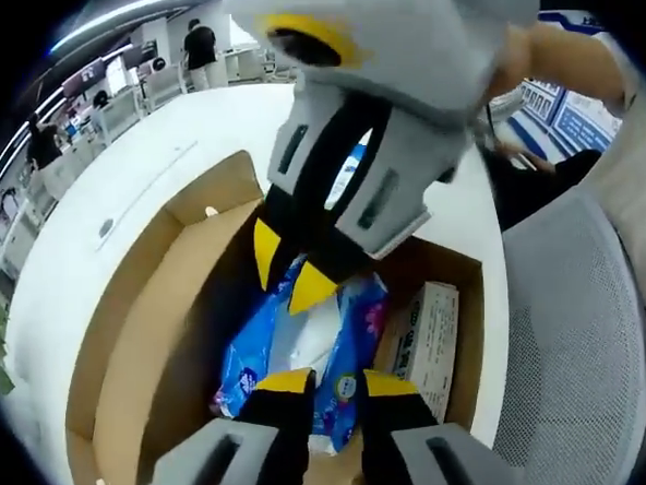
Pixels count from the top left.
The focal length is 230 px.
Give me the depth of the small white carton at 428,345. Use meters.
0.115 meters
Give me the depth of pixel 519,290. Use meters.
0.210 meters
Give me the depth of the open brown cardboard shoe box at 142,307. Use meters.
0.159 meters
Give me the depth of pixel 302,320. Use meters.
0.136 meters
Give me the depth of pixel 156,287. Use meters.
0.163 meters
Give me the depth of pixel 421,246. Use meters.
0.131 meters
